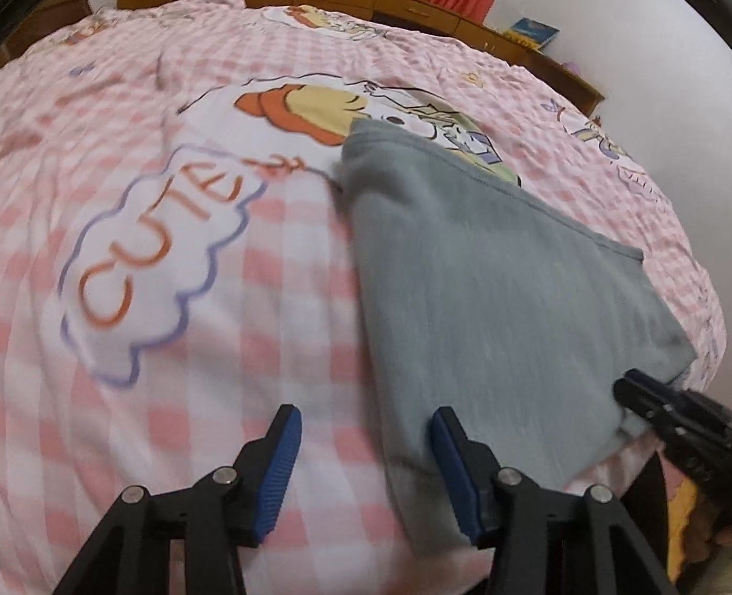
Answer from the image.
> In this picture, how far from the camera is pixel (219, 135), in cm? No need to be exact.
19 centimetres
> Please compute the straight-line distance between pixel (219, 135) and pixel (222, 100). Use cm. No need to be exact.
10 centimetres
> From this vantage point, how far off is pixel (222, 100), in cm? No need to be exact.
24 centimetres
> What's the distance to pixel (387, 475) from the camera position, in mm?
107 millimetres
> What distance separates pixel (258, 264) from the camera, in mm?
125 millimetres
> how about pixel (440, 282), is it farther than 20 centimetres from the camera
No
